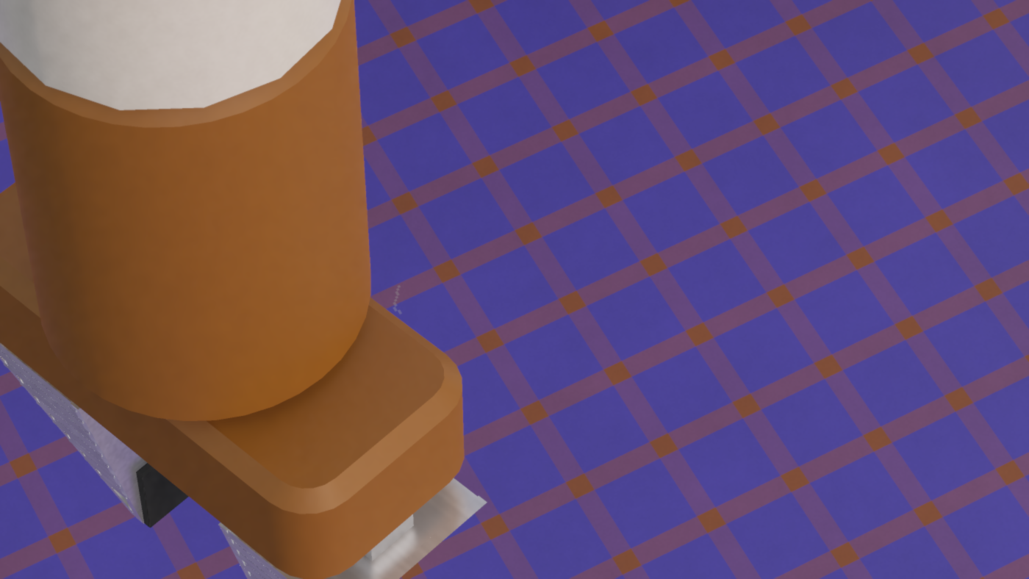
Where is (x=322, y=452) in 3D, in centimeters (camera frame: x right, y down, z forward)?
(-3.2, 2.7, 55.8)

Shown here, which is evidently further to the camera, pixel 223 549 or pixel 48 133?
pixel 223 549

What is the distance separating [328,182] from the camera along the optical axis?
0.53 m

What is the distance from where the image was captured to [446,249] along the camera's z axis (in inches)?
37.75

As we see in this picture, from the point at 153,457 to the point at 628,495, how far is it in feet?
1.15

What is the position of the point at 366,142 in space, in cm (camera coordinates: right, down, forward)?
(-4.3, -4.3, 97.9)

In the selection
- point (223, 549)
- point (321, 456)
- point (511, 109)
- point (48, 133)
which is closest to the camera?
point (48, 133)

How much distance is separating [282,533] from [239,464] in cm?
1.4

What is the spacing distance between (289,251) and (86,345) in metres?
0.04

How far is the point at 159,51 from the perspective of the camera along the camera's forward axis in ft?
1.61

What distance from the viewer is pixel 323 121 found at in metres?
0.52

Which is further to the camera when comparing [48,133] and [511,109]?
[511,109]

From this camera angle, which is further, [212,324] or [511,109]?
[511,109]

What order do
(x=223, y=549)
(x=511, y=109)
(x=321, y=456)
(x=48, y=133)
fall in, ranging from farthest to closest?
(x=511, y=109), (x=223, y=549), (x=321, y=456), (x=48, y=133)

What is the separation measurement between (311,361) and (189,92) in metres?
0.07

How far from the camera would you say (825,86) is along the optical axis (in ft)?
3.24

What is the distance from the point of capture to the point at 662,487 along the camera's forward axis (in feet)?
3.01

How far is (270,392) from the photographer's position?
557 millimetres

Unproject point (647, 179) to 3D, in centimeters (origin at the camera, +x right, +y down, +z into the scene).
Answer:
(3.8, -3.2, 97.0)

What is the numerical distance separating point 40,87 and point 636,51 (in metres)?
0.50

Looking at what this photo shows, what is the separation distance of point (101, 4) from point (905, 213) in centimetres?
51.1

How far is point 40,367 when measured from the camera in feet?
1.95

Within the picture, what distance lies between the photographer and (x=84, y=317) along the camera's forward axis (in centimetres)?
54.5
